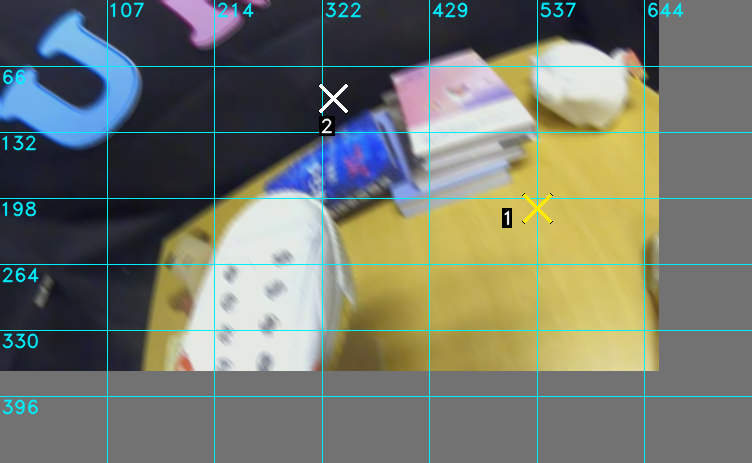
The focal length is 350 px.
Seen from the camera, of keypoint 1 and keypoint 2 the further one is keypoint 2.
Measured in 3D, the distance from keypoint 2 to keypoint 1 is 0.518 m.
